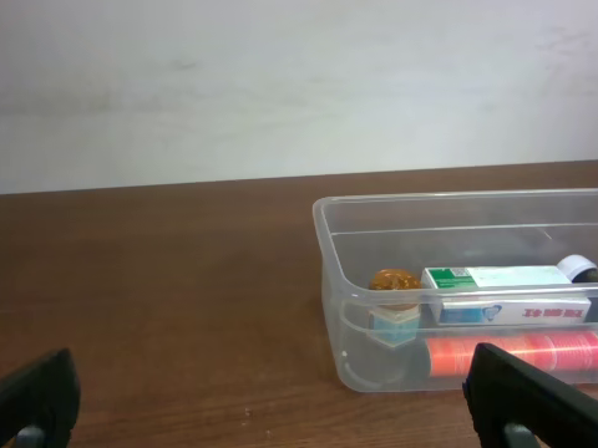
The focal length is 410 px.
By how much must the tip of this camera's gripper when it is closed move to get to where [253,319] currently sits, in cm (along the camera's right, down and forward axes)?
(-3.4, 5.0, 25.9)

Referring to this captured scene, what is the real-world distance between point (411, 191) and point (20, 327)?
0.501 metres

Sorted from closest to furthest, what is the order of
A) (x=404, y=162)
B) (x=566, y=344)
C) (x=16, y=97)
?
(x=566, y=344), (x=16, y=97), (x=404, y=162)

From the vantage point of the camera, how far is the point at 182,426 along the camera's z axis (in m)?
0.262

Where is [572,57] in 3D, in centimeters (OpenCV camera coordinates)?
(41.0, -25.0, 62.5)

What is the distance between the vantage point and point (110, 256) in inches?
17.07

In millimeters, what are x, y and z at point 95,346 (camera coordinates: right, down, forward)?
(-167, 100, 321)

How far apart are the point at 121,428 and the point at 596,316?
0.338 m

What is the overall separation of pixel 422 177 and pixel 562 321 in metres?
0.381

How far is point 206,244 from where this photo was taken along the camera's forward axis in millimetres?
460

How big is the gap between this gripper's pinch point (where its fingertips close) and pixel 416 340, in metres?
0.191

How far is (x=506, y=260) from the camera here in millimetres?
395

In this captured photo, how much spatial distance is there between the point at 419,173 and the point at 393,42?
0.660 ft

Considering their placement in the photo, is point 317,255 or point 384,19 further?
point 384,19

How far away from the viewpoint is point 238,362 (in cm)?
31.1

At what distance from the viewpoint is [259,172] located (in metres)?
0.627

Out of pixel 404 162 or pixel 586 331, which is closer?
pixel 586 331

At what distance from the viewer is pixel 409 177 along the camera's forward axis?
0.639 m

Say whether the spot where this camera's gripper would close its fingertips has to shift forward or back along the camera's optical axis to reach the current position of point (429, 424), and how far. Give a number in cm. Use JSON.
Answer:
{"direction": "forward", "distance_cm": 17.6}

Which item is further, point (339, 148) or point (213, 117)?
point (339, 148)

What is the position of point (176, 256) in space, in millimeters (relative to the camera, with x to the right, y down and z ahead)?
(-135, 36, 436)

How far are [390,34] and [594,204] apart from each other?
0.342 meters

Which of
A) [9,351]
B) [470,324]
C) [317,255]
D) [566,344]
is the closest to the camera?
[470,324]

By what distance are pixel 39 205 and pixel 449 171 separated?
24.36 inches

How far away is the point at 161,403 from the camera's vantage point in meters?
0.277

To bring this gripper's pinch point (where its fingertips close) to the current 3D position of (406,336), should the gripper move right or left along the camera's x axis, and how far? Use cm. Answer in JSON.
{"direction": "right", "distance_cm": 7.3}

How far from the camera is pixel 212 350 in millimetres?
321
